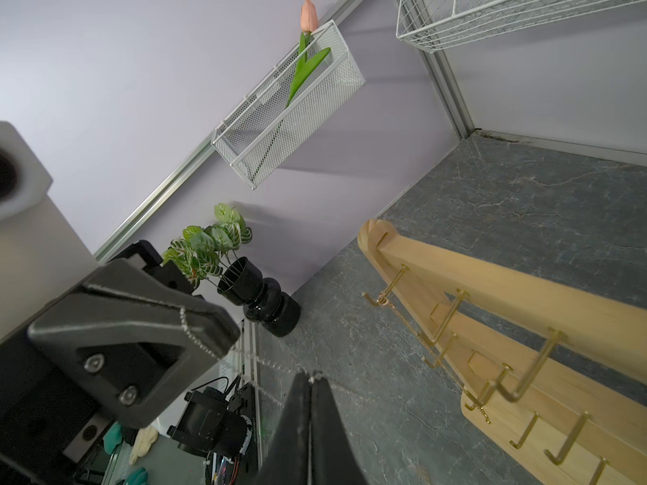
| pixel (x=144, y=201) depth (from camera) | 561 millimetres |
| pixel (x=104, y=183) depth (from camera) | 541 millimetres |
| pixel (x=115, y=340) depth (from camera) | 103 millimetres |
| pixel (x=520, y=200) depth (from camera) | 473 millimetres |
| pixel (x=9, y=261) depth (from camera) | 110 millimetres |
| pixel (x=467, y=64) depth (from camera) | 569 millimetres |
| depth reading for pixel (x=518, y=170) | 513 millimetres |
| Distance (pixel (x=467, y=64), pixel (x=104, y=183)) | 789 millimetres |
